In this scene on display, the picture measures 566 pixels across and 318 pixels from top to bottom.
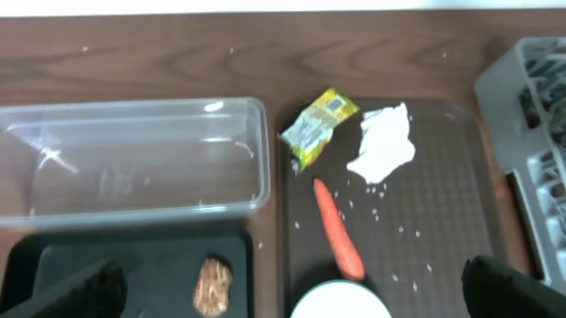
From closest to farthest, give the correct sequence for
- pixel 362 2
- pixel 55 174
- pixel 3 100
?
pixel 55 174
pixel 3 100
pixel 362 2

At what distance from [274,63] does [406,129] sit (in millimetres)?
225

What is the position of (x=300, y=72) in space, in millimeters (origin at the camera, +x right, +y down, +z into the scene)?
(27, -136, 555)

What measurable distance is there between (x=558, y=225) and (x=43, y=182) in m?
0.652

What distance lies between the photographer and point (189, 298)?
0.431m

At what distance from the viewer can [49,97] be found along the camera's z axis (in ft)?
1.704

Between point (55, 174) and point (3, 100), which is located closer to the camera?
point (55, 174)

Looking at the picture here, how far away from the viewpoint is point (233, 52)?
1.844ft

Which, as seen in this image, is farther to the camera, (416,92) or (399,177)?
(416,92)

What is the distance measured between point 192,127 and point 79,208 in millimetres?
176

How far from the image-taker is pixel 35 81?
0.527m

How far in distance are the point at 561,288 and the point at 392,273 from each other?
19.5 centimetres

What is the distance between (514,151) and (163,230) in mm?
477

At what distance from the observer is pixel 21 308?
2.61 inches

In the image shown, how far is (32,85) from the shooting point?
0.524 metres

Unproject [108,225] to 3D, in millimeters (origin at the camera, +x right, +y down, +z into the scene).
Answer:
(-205, 77, 428)

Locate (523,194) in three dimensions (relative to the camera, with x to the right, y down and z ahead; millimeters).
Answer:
(321, 47, 464)

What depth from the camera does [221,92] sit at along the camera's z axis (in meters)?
0.536

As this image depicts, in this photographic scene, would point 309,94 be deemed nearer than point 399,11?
Yes

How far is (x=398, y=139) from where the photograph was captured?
495mm

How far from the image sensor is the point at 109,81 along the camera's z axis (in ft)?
1.748

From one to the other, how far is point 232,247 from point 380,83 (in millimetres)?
331

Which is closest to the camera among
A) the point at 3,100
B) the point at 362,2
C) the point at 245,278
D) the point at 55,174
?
the point at 245,278
